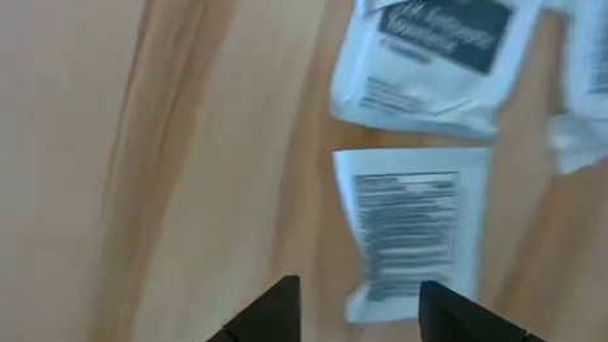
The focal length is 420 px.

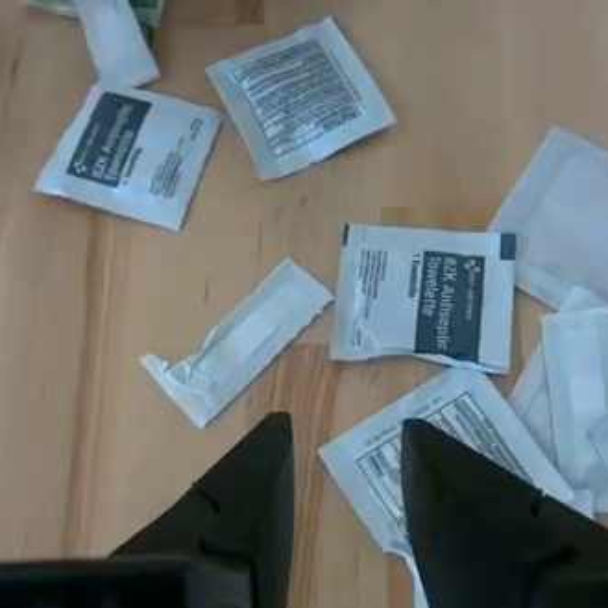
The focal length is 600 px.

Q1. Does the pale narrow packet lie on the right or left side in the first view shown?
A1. Right.

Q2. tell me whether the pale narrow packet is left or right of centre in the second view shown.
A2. Left.

